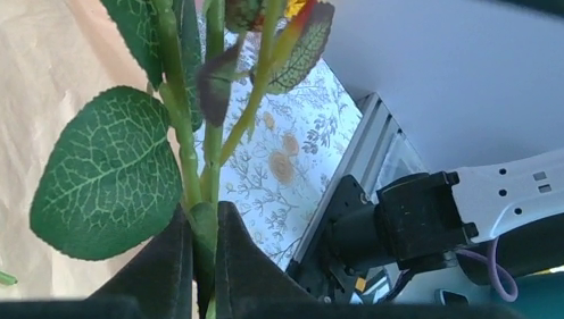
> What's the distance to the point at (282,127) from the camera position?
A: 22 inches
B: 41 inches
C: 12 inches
A: 22 inches
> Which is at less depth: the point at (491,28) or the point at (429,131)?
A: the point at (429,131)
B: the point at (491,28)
B: the point at (491,28)
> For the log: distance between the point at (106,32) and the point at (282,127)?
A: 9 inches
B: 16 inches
A: 9 inches
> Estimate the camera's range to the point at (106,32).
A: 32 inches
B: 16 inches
B: 16 inches
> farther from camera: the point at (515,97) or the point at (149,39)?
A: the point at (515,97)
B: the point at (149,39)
A: the point at (515,97)
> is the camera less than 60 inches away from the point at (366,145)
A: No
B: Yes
B: Yes
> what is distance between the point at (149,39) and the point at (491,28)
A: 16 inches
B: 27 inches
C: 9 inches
B: 27 inches
